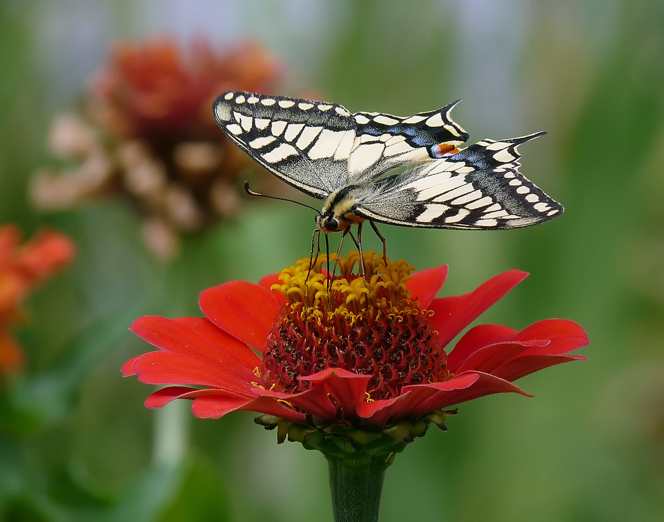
(1) How far from the camera would you say the butterfly at pixel x=378, y=162 is? Answer in cm.
Solution: 17.3 cm
(2) What's the z-distance of the blurred orange flower at pixel x=155, y=136 from the camera? Answer in cm.
Solution: 23.5 cm
(3) Camera-to-red zinnia flower at pixel x=345, y=345 range? Answer in cm.
Solution: 14.6 cm
(4) Camera-to-point at x=453, y=247 range? Answer in cm.
Solution: 27.7 cm
(5) Estimate the distance from the camera to the point at x=395, y=242. Answer in cm.
Solution: 26.4 cm
(6) Between the butterfly at pixel x=378, y=162 and the blurred orange flower at pixel x=155, y=136, how far is it? Answer in cm.
Solution: 7.7 cm
(7) Depth reading at the point at x=519, y=32? Answer in cm.
Solution: 28.4 cm
